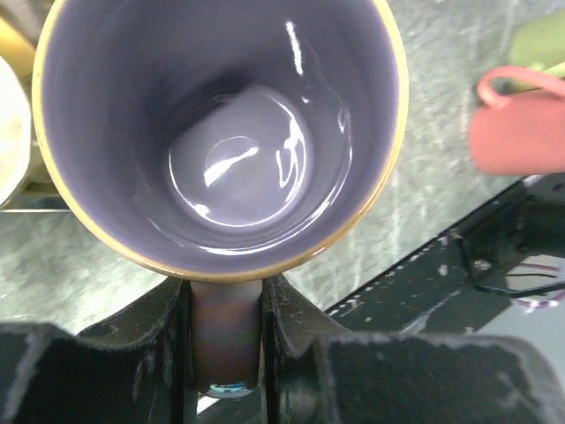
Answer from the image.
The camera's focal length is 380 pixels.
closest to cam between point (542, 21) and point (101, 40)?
point (101, 40)
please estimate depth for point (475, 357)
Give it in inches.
around 1.4 inches
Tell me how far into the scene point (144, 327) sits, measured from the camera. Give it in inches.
around 2.9 inches
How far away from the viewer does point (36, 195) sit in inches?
around 9.3 inches
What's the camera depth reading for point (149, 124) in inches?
around 5.1 inches
